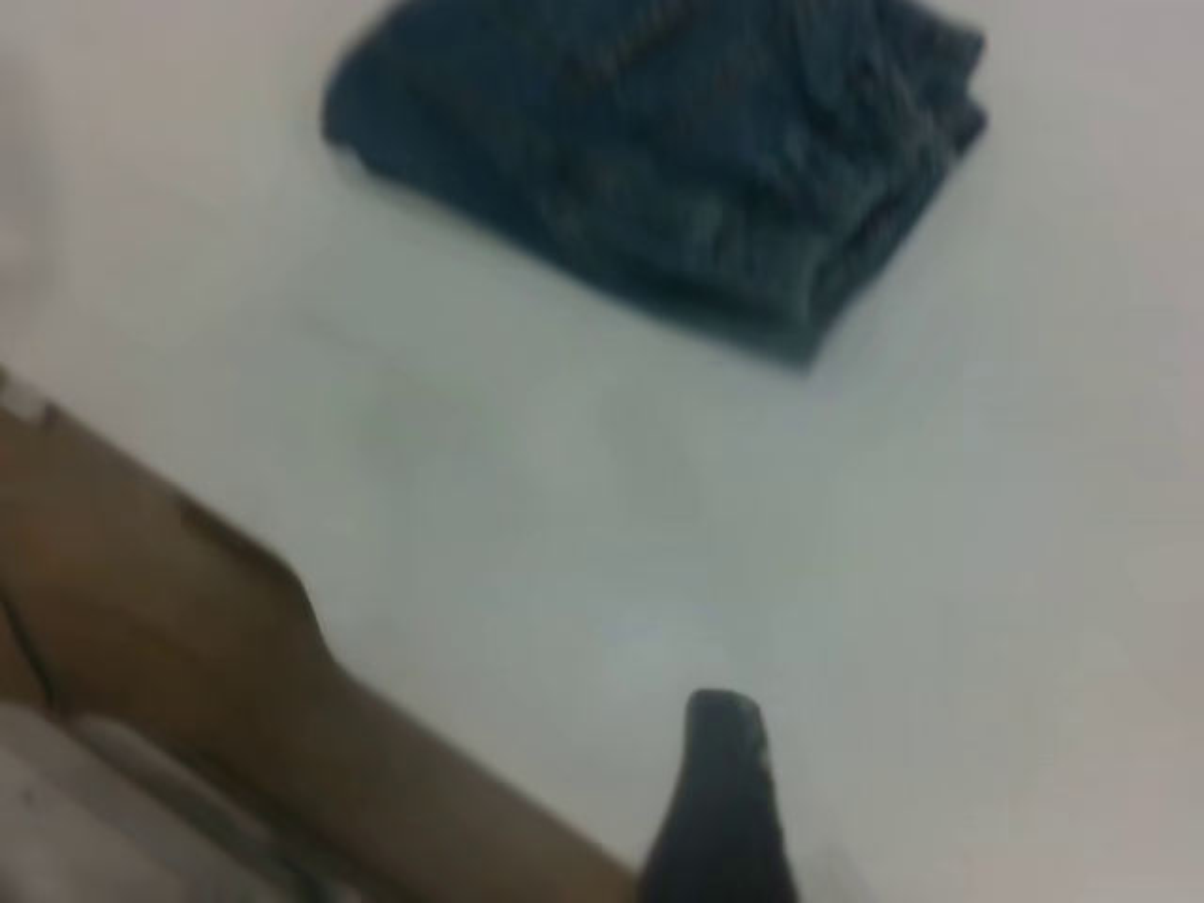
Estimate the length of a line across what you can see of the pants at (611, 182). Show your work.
Physical size ≈ 25.9 cm
Edge pixels: (396, 182), (943, 182)
Size in the image = 943 - 396 = 547 px
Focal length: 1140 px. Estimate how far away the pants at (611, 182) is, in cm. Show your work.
Distance from the camera = focal length × physical size / size in the image = 1140 × 25.9 / 547 = 54.0 cm
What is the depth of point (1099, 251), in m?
0.549
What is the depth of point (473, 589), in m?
0.498
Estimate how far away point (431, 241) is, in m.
0.542
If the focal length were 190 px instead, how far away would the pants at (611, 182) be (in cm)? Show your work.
Distance from the camera = focal length × physical size / size in the image = 190 × 25.9 / 547 = 9.0 cm
